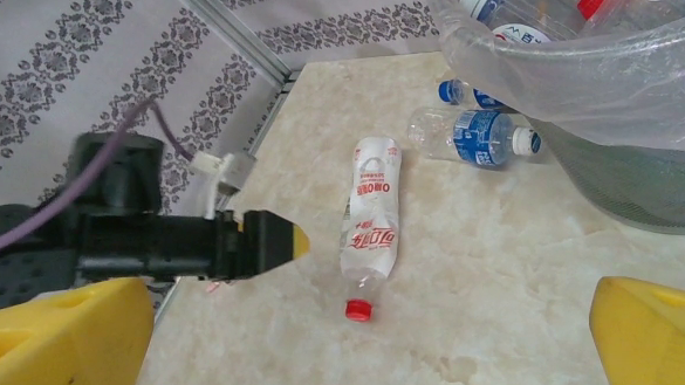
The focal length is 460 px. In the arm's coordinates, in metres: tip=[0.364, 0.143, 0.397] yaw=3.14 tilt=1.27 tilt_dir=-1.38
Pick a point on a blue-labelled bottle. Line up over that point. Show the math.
Blue-labelled bottle: pixel (480, 132)
Going straight down, the gripper lands: below the image
Gap right in the image ≈ -0.051 m
Gap up in the image ≈ 0.316 m
Image right, in the arm's axes = (cos(yaw), sin(yaw)) = (cos(3.14), sin(3.14)) = (-1.000, 0.002)
Image up, in the arm's axes = (-sin(yaw), cos(yaw)) = (-0.002, -1.000)
Move = gap right · image right + gap up · image up = -0.051 · (-1.000, 0.002) + 0.316 · (-0.002, -1.000) = (0.050, -0.316) m
Goal = tip + move = (0.364, 0.143) + (0.050, -0.316) = (0.414, -0.173) m
Distance to move = √(0.050² + (-0.316)²) = 0.320 m
Lined up already (within 0.02 m)? 0.320 ≥ 0.02, so no
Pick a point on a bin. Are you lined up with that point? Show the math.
Bin: pixel (650, 180)
Going straight down, the gripper lands: below the image
Gap right in the image ≈ 0.078 m
Gap up in the image ≈ 0.168 m
Image right, in the arm's axes = (cos(yaw), sin(yaw)) = (cos(3.14), sin(3.14)) = (-1.000, 0.002)
Image up, in the arm's axes = (-sin(yaw), cos(yaw)) = (-0.002, -1.000)
Move = gap right · image right + gap up · image up = 0.078 · (-1.000, 0.002) + 0.168 · (-0.002, -1.000) = (-0.078, -0.168) m
Goal = tip + move = (0.364, 0.143) + (-0.078, -0.168) = (0.286, -0.025) m
Distance to move = √((-0.078)² + (-0.168)²) = 0.185 m
Lined up (within 0.02 m)? 0.185 ≥ 0.02, so no
